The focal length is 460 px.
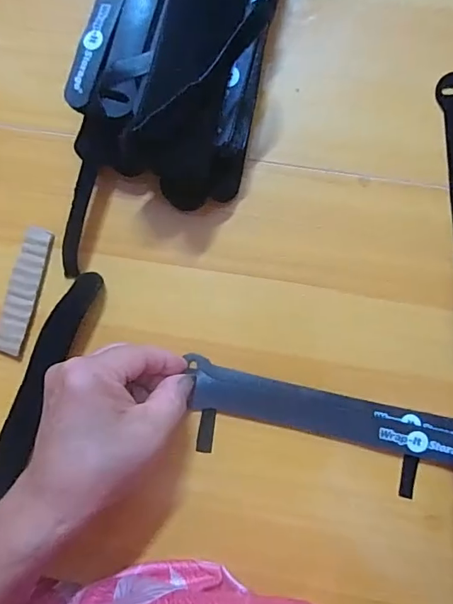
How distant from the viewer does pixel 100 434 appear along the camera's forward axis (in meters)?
0.238

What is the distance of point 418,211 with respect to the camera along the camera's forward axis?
0.307m

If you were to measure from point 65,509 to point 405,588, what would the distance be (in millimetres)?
218

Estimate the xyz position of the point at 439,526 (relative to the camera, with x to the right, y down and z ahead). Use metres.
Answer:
(0.135, 0.142, 0.296)

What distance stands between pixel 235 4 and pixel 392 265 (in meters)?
0.190

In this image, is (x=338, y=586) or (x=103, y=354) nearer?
(x=103, y=354)

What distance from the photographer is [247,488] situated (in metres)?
0.304

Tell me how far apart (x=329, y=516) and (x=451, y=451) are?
0.287ft

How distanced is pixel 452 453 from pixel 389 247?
0.136 m

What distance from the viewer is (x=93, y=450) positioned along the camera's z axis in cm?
23.5

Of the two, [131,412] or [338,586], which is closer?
[131,412]

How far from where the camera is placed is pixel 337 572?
0.980 feet

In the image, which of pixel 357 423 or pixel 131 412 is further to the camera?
pixel 357 423

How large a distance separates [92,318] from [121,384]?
0.240 feet

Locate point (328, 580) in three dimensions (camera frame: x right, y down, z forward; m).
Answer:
(0.065, 0.179, 0.298)

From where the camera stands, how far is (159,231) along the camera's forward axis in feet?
1.024

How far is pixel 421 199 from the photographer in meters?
0.307

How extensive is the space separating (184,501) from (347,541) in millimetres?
108

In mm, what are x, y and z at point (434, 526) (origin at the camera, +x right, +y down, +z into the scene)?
(132, 143, 296)

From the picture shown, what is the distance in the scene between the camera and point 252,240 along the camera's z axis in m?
0.312

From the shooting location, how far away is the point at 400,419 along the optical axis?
29.8cm
